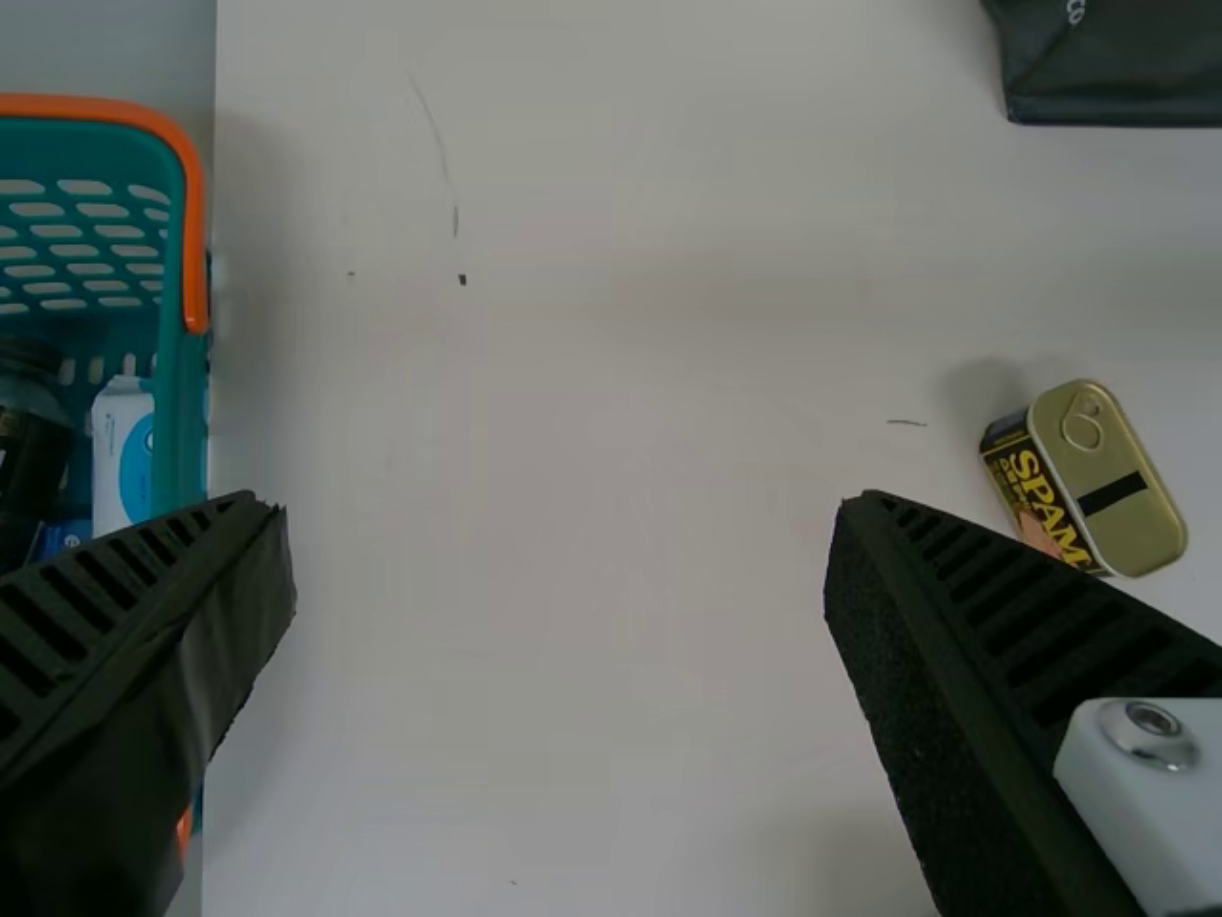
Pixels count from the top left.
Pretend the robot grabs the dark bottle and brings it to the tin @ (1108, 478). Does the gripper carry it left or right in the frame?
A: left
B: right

B

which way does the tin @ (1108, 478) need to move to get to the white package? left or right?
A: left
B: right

A

